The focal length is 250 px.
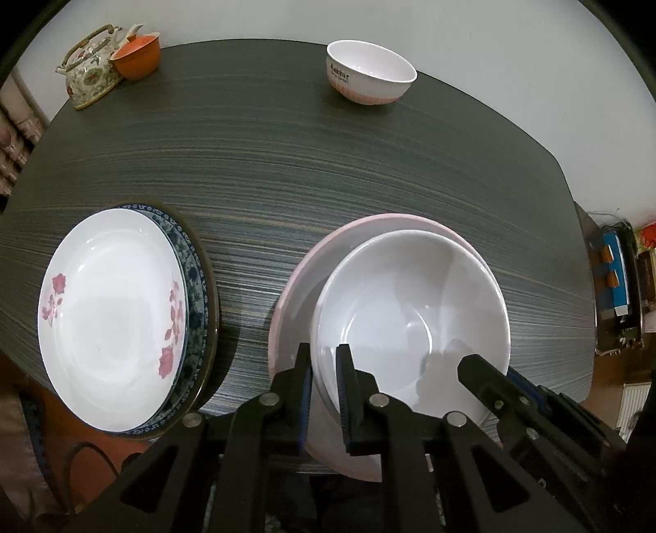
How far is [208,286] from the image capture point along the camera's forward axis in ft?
0.528

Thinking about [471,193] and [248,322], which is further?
[471,193]

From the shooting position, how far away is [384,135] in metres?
0.247

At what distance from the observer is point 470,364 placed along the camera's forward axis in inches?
4.78

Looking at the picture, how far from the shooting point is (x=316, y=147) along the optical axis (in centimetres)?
22.7

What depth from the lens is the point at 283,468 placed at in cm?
16.2

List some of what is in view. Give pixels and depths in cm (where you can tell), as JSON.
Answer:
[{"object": "blue-patterned plate", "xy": [197, 287], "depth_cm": 15.3}, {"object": "large white bowl", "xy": [410, 312], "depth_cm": 15.5}, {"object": "wider pink-rimmed bowl", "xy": [304, 271], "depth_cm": 12.1}, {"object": "floral teapot", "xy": [90, 70]}, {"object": "dark table", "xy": [287, 164], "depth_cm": 21.8}, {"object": "orange cup", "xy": [137, 55]}]

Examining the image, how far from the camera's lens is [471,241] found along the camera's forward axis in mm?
235

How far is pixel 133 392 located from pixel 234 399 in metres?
0.084

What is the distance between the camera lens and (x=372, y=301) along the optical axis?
0.492 feet

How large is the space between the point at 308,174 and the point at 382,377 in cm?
18.2

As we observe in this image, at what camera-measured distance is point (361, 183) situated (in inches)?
8.88

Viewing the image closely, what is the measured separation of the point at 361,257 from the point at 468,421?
8.5 cm

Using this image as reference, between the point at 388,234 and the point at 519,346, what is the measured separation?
244 mm

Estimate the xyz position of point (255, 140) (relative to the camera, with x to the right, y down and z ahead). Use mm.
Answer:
(-68, -142, 219)

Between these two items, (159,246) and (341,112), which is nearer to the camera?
(159,246)

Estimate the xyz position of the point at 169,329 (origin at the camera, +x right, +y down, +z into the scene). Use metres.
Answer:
(-0.108, 0.033, 0.151)

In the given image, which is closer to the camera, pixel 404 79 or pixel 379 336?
pixel 379 336
